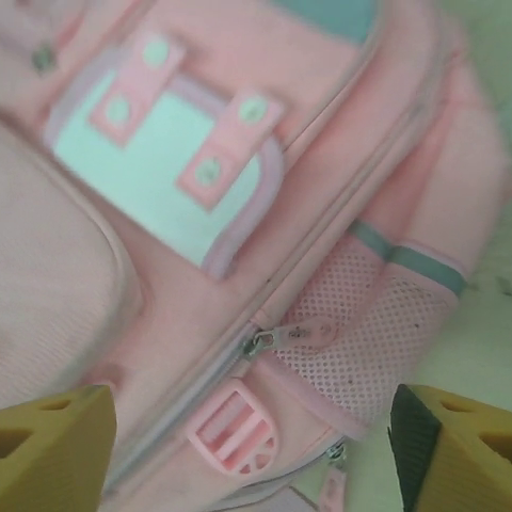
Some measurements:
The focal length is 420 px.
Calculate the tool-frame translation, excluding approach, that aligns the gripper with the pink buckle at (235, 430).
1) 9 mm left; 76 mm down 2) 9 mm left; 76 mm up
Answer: 1) 9 mm left; 76 mm down
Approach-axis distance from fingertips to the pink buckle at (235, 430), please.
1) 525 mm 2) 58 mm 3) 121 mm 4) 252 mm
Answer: 2) 58 mm
